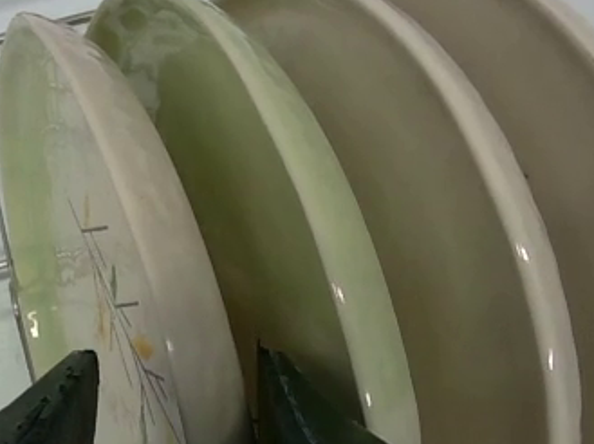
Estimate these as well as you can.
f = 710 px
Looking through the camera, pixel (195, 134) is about 0.150 metres away.
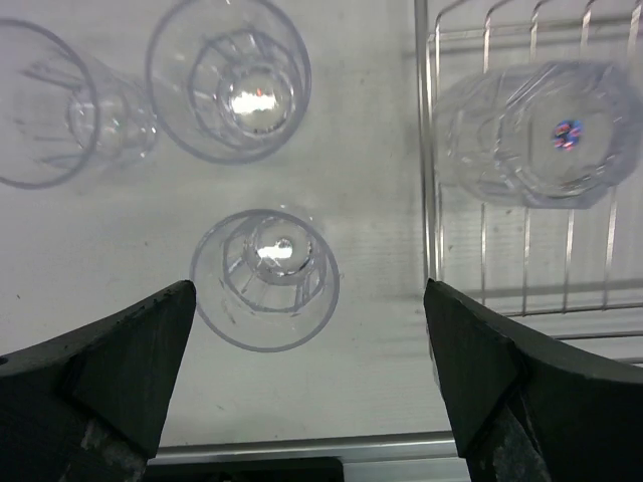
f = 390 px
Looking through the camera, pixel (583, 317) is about 0.304 metres away.
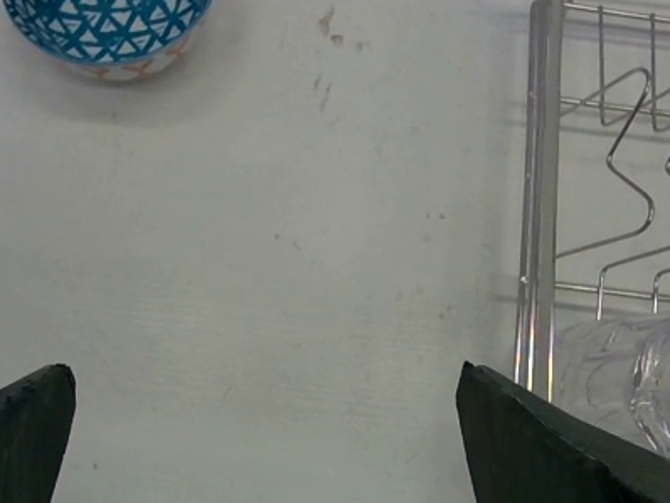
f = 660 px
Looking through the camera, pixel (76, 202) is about 0.373 metres away.
